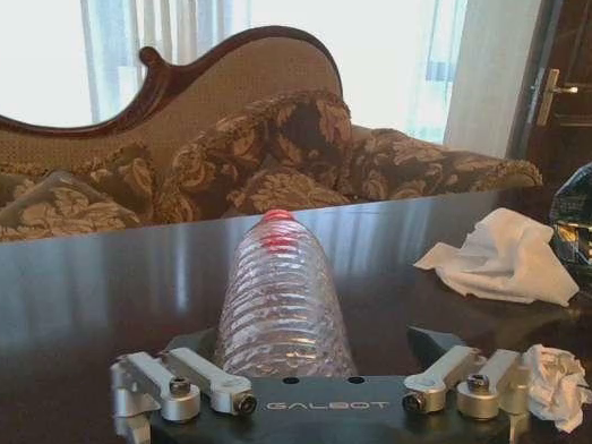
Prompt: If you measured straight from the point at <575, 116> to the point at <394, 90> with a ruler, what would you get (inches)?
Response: 42.8 in

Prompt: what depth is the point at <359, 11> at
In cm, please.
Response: 255.3 cm

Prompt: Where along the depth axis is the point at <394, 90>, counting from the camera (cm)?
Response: 283.5 cm

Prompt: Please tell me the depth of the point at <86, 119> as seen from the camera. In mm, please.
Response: 2013 mm

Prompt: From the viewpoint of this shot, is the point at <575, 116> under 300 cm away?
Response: yes

